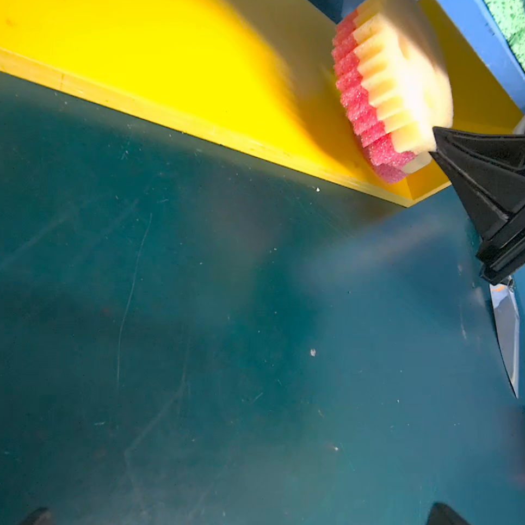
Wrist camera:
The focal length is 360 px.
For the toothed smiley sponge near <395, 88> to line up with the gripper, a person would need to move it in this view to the left.
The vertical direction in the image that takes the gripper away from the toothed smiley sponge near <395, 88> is down.
